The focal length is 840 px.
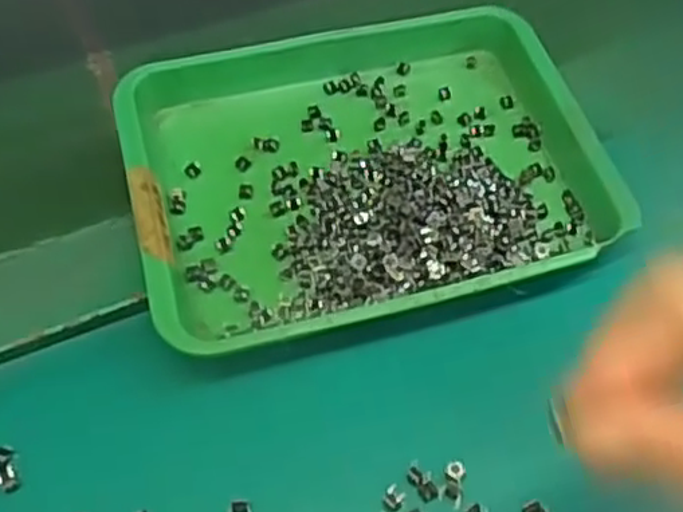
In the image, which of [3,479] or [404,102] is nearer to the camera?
[3,479]

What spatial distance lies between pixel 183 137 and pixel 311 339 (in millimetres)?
139

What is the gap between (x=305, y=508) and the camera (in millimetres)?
310

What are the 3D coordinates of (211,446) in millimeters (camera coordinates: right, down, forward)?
(-50, 73, 327)

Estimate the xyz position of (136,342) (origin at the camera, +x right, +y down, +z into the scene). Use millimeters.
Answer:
(-85, 36, 355)

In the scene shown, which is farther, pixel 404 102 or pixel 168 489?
pixel 404 102

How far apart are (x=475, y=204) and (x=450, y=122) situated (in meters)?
0.057

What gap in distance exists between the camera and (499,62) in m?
0.453

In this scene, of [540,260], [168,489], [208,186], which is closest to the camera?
[168,489]

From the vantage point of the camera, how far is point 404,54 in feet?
1.476

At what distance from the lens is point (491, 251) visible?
0.375 metres

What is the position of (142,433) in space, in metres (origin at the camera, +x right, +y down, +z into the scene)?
(-0.077, 0.069, 0.331)

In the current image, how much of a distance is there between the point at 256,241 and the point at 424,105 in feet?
0.388

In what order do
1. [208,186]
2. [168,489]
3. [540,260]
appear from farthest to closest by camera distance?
[208,186], [540,260], [168,489]

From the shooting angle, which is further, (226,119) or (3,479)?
(226,119)

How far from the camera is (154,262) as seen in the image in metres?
0.358

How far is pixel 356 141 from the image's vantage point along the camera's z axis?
1.367ft

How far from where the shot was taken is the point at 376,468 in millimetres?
317

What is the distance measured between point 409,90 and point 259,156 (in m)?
0.088

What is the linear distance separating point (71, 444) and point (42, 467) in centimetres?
1.3

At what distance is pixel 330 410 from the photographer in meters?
0.329

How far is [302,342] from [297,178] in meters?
0.095

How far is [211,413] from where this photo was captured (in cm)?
33.4
